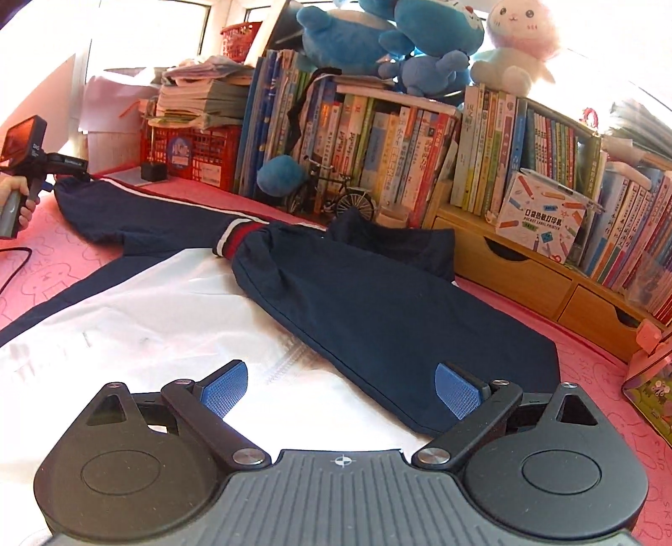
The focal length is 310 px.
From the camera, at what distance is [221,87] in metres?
0.444

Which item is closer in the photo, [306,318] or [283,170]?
[306,318]

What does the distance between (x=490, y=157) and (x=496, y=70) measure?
0.147m

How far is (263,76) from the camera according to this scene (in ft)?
1.467

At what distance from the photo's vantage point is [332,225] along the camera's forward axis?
43.9 centimetres

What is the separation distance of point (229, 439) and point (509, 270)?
43.9 centimetres

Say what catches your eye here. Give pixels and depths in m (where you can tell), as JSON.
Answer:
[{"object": "toy bicycle", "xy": [333, 202], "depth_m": 0.518}, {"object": "pink mat", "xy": [50, 276]}]

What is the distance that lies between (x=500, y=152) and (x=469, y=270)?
0.194 m

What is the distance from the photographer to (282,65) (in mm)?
425

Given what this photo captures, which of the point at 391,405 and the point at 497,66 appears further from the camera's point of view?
the point at 497,66

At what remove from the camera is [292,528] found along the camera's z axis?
38 mm

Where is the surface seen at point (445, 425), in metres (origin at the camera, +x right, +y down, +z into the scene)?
(0.076, 0.101, 0.209)

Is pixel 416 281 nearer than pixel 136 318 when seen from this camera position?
No

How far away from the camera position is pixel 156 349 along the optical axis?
211 millimetres

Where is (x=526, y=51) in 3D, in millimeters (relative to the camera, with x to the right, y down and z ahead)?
(294, -380, 329)

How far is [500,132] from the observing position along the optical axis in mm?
396

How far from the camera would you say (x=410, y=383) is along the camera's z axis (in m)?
0.234

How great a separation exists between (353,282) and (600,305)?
37.3 cm
